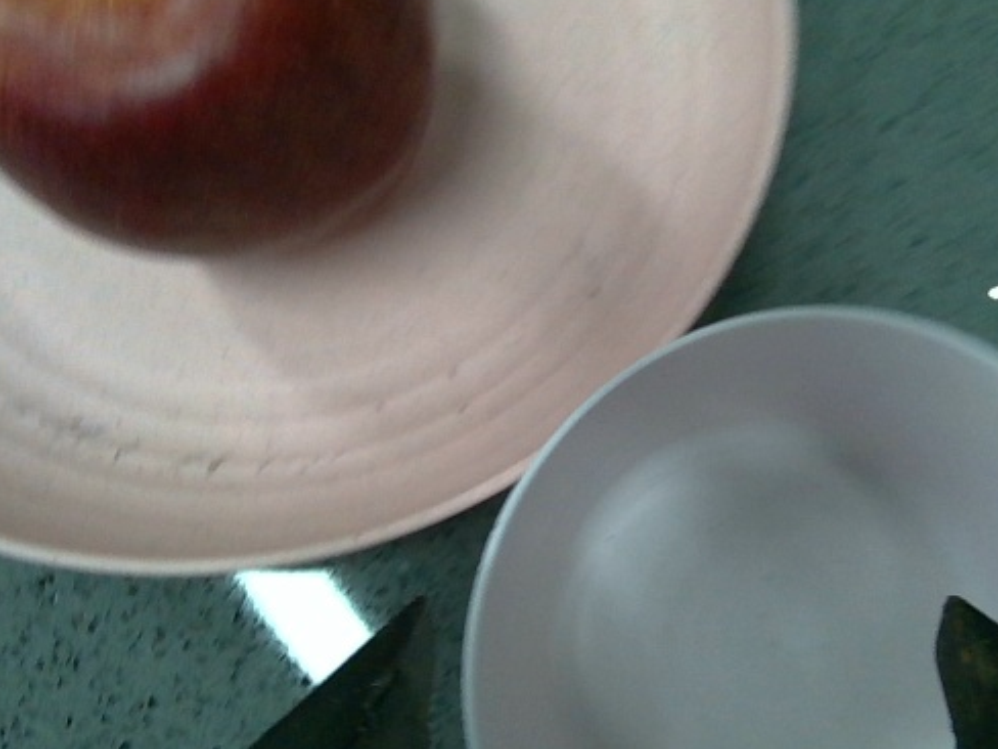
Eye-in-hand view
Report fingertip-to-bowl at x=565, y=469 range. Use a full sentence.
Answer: The distance from the fingertips to the bowl is 1.5 inches.
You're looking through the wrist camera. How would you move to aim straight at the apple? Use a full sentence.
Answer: To aim the arm at the apple, jog it 2.6 inches to the left and 2.2 inches up.
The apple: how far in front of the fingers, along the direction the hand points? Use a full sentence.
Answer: For the fingertips to be even with the apple, the arm must advance 1.9 inches.
